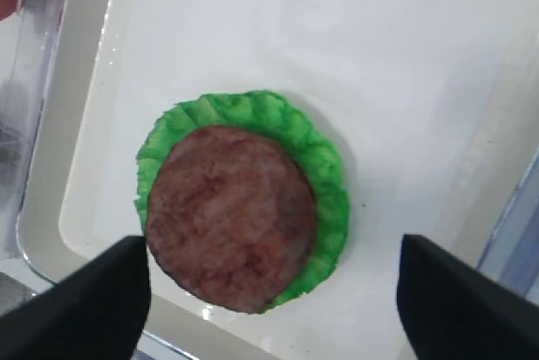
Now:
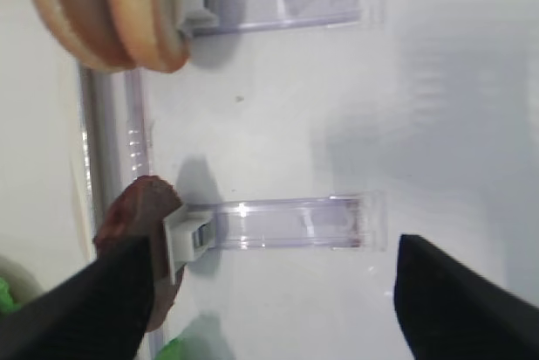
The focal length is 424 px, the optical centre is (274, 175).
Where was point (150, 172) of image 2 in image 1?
out of view
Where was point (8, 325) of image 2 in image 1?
on the gripper
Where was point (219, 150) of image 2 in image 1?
out of view
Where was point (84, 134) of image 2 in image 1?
out of view
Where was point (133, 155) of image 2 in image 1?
out of view
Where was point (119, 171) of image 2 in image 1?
out of view
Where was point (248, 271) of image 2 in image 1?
out of view
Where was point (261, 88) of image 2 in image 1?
out of view
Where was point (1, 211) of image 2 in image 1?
[356, 52]
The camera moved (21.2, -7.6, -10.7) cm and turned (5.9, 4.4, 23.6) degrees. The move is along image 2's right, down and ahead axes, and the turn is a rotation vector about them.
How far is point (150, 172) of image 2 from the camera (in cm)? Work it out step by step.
In image 1: out of view, so can't triangulate
Estimated depth ≈ 31.0 cm
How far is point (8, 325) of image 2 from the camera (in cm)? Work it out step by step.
In image 1: it moves with the camera, so can't triangulate
Estimated depth ≈ 7.4 cm
